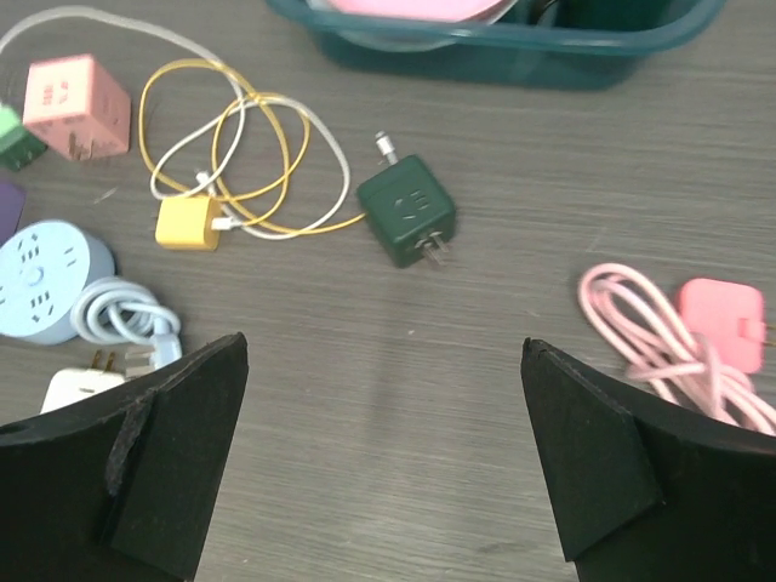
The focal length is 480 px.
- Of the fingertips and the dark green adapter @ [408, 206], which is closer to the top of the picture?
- the dark green adapter @ [408, 206]
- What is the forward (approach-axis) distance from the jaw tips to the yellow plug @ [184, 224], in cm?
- 20.4 cm
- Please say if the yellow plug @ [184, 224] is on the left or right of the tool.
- left
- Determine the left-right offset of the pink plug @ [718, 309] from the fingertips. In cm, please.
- right by 23.7 cm
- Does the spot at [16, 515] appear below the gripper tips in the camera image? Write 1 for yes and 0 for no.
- 1
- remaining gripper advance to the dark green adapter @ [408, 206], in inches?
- 7.1 in
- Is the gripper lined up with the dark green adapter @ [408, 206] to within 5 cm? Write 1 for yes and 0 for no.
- 0
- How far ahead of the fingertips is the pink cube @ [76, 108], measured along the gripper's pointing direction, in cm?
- 28.2 cm
